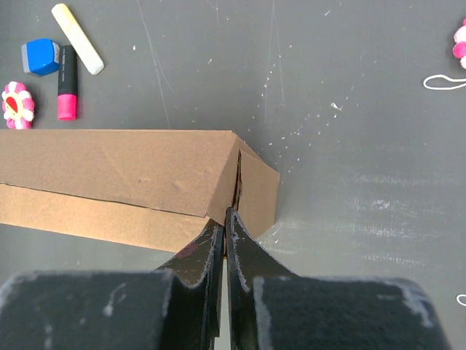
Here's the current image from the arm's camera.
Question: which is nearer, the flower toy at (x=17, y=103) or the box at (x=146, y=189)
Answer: The box

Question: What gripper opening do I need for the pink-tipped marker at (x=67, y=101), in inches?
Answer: 1.0 in

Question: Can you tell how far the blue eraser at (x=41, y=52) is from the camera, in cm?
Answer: 40.0 cm

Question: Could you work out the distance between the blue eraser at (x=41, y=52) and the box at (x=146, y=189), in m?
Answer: 0.384 m

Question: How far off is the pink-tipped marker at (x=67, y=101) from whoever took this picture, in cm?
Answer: 39.1 cm

